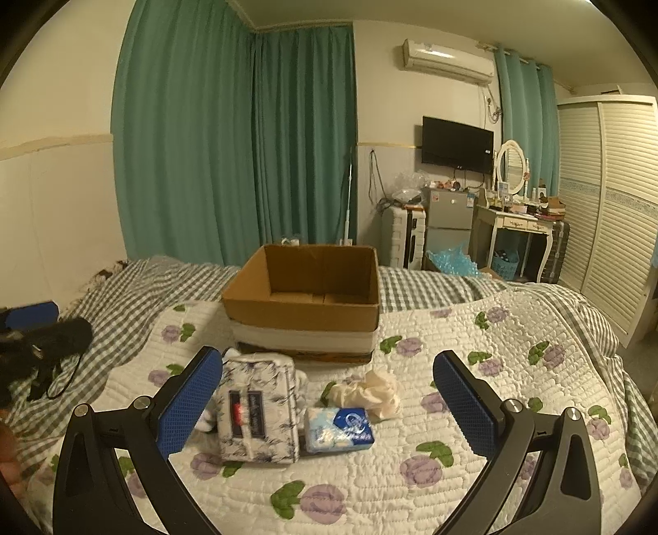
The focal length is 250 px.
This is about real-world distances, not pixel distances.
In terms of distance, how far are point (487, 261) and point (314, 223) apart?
158.4 centimetres

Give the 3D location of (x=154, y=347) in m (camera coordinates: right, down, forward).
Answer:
(-0.318, 0.130, 0.369)

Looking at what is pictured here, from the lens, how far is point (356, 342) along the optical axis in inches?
13.68

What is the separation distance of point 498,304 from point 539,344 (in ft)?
0.456

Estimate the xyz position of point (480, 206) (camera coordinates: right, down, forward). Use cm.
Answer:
(133.7, -61.2, 189.1)

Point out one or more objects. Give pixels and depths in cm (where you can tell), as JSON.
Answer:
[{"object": "blue tissue packet", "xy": [339, 428], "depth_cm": 24.0}, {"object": "crumpled cream cloth", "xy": [372, 391], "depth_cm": 28.3}, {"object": "floral-print tissue pack", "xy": [258, 412], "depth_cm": 21.9}, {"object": "dresser", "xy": [518, 222], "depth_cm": 166.1}, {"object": "wardrobe", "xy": [609, 198]}]

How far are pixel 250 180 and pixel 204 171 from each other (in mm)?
751

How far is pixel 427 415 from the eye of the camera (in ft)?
0.908

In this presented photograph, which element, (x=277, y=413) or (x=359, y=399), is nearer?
(x=277, y=413)

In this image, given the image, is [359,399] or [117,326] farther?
[117,326]

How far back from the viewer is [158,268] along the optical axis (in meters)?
0.626

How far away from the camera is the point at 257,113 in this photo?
1.841 meters

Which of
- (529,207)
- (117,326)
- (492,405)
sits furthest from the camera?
(529,207)

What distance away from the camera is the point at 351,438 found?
0.230 m

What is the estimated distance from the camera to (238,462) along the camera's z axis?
217 millimetres

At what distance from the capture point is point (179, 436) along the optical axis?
0.062m

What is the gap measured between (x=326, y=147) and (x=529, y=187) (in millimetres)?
2048

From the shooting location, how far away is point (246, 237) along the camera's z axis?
2014 millimetres
